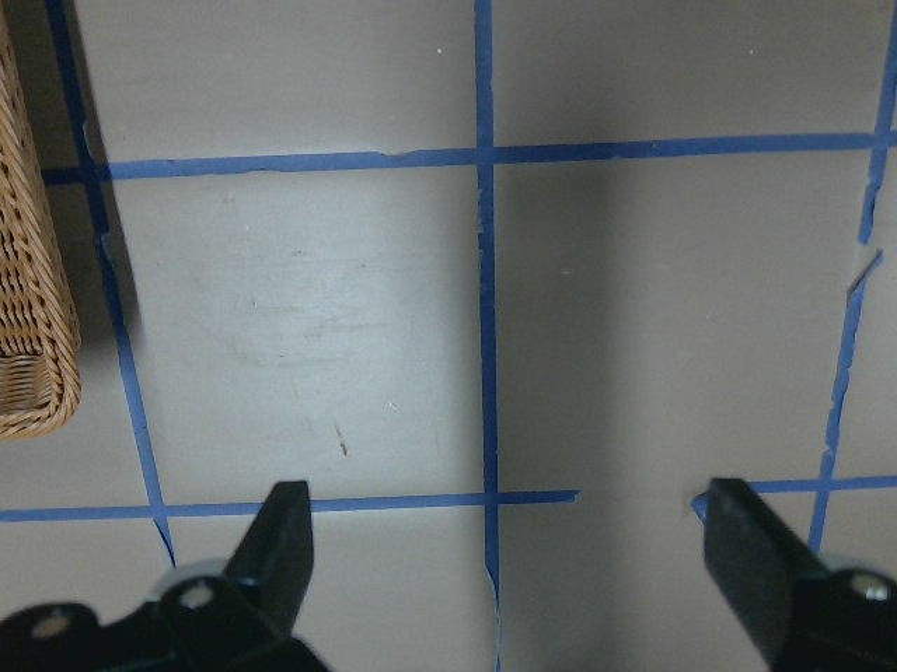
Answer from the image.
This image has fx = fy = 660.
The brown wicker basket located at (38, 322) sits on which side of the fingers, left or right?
left
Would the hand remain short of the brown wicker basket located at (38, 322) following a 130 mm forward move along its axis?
Yes.
